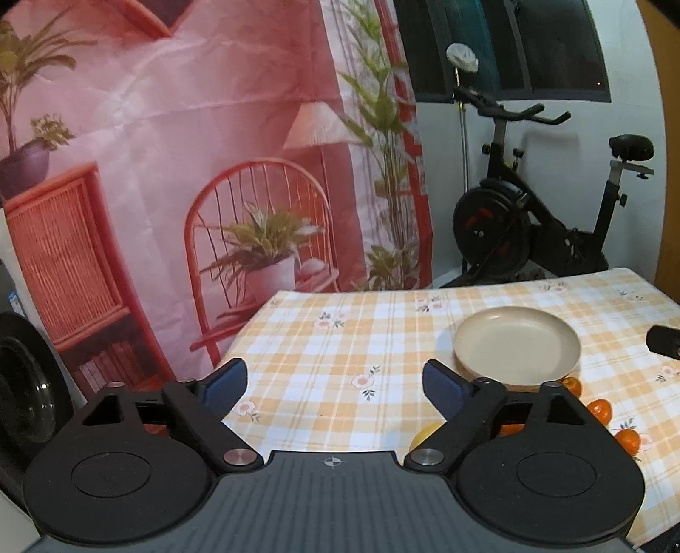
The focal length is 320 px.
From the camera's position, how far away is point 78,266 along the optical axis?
0.444m

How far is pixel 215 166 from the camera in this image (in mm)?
605

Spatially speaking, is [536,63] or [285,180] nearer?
[285,180]

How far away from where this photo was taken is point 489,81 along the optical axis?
1431 millimetres

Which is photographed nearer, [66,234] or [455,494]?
[455,494]

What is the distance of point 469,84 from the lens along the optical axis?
148.3 cm

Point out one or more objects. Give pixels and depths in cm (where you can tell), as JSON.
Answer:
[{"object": "orange checked tablecloth", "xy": [340, 340], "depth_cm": 52.7}, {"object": "empty beige plate", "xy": [516, 345], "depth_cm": 41.3}, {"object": "yellow lemon", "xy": [422, 431]}, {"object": "exercise bike", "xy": [496, 230], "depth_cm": 137.3}, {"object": "printed pink backdrop", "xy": [191, 149], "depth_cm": 55.8}]

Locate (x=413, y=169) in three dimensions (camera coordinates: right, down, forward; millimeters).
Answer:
(287, -424, 1064)

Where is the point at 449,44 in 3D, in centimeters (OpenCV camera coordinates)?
(72.2, -152.0, 145.3)

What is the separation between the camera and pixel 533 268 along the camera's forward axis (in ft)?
4.579

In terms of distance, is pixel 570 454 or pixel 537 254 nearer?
pixel 570 454

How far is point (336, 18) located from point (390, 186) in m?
0.587

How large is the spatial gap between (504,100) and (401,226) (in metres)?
1.150

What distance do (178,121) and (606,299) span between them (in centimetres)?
92.1

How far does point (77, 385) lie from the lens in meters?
0.462

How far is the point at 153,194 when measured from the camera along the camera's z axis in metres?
0.528

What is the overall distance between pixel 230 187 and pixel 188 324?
12.31 inches

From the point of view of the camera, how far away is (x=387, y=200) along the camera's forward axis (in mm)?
1005
